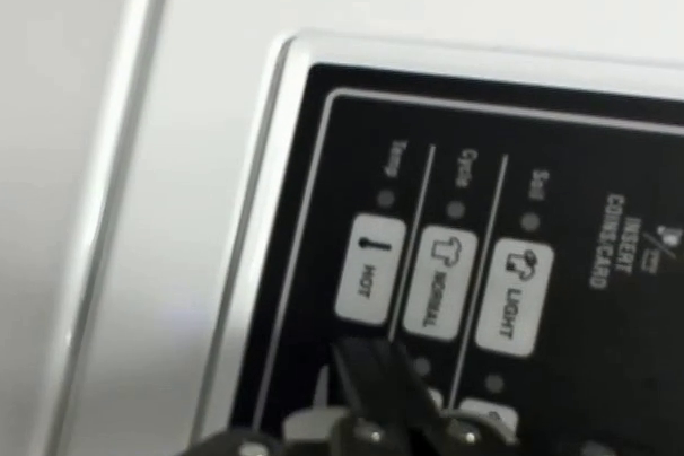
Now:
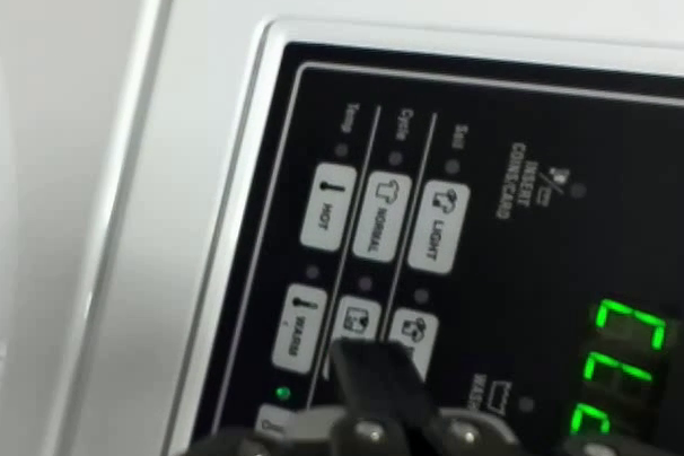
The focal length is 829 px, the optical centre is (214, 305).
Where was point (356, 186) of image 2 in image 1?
[405, 244]
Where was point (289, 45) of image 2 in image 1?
[315, 67]
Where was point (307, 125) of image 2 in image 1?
[340, 167]
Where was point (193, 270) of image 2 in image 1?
[197, 344]
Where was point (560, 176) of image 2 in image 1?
[671, 237]
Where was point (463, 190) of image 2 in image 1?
[545, 251]
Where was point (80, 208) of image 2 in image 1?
[50, 264]
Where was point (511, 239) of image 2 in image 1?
[609, 314]
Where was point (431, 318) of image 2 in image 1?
[509, 412]
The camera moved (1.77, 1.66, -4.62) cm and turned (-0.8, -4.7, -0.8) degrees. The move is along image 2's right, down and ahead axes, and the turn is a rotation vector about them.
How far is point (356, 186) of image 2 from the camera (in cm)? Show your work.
Match in image 1: (405, 244)
Lens distortion: small
Corrected for the turn = (405, 244) rotated by (0.8, 4.7, 0.8) degrees = (479, 234)
Shift in x = 479 - 356 = 123 px
Pixels from centre = 479 - 214 = 265 px
Depth = (focal length * move right - pixels from centre * move ahead) / shift = (829 * 1.77 - 265 * (-4.62)) / 123 = (1467.33 - (-1224.3)) / 123 = 2691.63 / 123 = 21.9 cm
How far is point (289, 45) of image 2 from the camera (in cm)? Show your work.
Match in image 1: (315, 67)
Lens distortion: small
Corrected for the turn = (315, 67) rotated by (0.8, 4.7, 0.8) degrees = (389, 53)
Shift in x = 389 - 289 = 100 px
Pixels from centre = 389 - 214 = 175 px
Depth = (focal length * move right - pixels from centre * move ahead) / shift = (829 * 1.77 - 175 * (-4.62)) / 100 = (1467.33 - (-808.5)) / 100 = 2275.83 / 100 = 22.8 cm
